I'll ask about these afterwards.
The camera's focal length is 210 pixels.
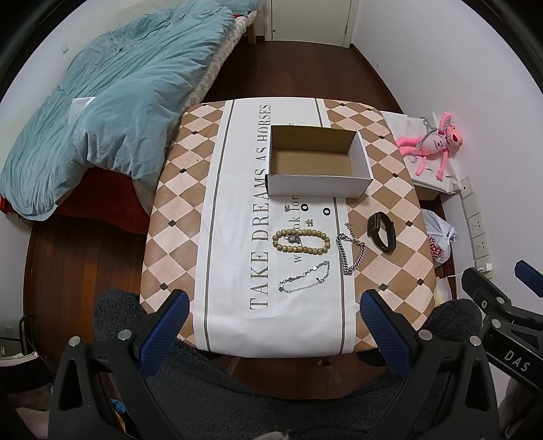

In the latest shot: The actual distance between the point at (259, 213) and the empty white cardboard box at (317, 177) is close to 12.1 centimetres.
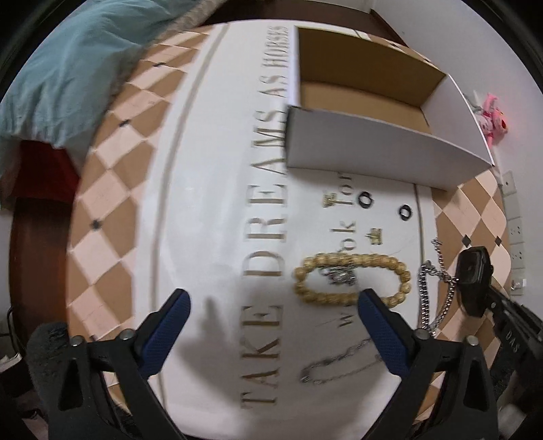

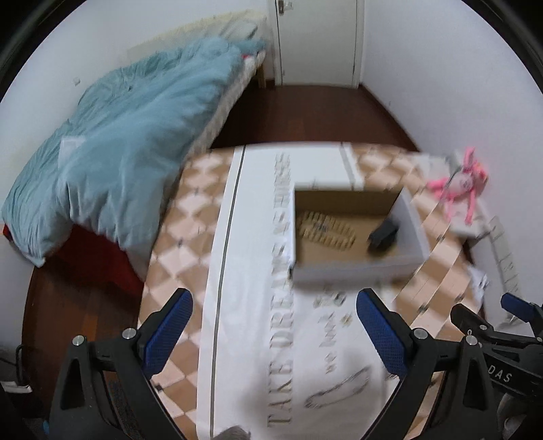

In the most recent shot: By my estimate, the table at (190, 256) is 31.4 centimetres from the camera.
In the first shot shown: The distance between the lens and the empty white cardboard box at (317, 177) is 32.2 centimetres.
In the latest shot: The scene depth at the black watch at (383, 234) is 24.9 centimetres.
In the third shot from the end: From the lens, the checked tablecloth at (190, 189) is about 39.0 centimetres away.
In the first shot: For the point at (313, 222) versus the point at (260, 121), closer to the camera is the point at (313, 222).
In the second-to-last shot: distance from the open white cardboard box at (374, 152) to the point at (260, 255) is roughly 10.9 centimetres
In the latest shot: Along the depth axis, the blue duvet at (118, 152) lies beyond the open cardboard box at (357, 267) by 6.1 centimetres.
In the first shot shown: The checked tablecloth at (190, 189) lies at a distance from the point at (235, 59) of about 175.5 centimetres.
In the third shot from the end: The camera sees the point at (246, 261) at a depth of 34.3 centimetres.
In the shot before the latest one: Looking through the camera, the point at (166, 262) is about 14.7 centimetres away.
